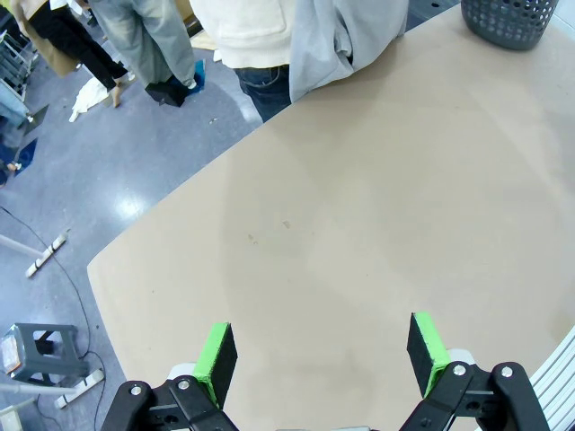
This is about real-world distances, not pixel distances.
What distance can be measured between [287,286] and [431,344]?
34.9cm

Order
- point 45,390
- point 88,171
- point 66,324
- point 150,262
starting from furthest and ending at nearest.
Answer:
point 88,171
point 66,324
point 45,390
point 150,262

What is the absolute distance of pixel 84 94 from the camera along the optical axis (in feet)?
7.247

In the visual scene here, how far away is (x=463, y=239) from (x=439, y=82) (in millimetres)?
293

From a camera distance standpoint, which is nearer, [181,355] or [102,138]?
[181,355]

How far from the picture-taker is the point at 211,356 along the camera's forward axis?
112mm

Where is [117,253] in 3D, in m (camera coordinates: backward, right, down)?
(-0.542, -0.311, 0.063)

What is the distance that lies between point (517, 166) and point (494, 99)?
0.139 meters

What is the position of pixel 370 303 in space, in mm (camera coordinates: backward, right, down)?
(-410, 112, 110)

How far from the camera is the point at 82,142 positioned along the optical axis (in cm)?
203.1

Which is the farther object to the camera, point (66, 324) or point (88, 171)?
point (88, 171)

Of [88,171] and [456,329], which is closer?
[456,329]

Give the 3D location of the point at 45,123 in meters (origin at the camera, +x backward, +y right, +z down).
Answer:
(-2.337, -2.235, -0.891)

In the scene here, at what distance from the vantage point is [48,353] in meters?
1.438

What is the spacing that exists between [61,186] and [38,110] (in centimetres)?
139.9

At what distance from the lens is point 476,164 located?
1.428 feet

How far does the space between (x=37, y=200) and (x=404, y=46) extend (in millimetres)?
2571

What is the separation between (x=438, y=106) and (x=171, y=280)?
1.737ft

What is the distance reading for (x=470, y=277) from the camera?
384 mm

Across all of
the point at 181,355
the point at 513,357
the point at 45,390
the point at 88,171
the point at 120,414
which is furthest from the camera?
the point at 88,171

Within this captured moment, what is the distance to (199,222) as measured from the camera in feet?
1.702

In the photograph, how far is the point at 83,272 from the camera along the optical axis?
1.611 meters

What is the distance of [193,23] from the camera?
2.178m
